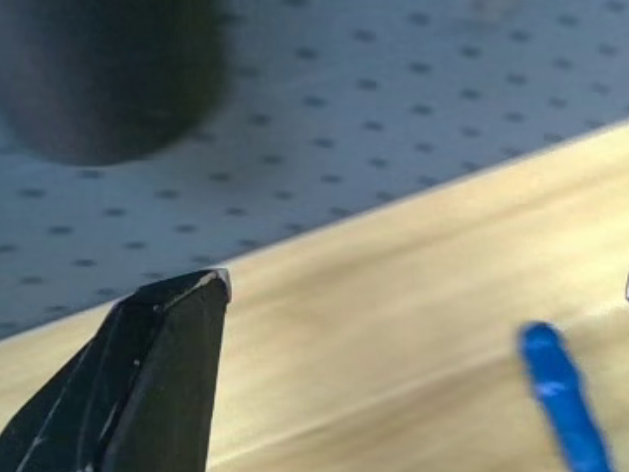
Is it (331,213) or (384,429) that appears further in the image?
(331,213)

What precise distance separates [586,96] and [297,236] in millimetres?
164

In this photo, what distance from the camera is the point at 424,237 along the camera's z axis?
33.4cm

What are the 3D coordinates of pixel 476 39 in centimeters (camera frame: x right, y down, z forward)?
(7.0, -8.5, 28.9)

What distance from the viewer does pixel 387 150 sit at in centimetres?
32.6

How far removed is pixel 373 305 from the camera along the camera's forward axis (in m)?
0.32

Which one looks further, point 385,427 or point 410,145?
point 410,145

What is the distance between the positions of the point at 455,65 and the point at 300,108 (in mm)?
71

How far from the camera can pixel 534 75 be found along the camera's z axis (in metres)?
0.32

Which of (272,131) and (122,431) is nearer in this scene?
(122,431)

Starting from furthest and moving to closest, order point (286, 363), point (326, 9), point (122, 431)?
point (286, 363), point (326, 9), point (122, 431)

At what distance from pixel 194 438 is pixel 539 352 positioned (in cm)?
21.0

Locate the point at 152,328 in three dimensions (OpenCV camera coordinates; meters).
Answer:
(-0.018, 0.011, 0.080)

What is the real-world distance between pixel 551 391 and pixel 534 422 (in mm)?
21

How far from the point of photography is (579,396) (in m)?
0.26

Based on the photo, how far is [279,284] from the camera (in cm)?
33.4

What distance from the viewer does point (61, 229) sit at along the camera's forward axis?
0.30m

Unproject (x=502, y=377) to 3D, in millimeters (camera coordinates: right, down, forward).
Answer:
(80, 60, 285)

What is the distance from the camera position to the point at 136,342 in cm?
7.8

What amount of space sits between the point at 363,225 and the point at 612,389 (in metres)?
0.14

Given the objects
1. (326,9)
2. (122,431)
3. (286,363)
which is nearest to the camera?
(122,431)

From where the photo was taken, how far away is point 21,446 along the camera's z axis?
67mm

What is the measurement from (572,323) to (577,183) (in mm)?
80
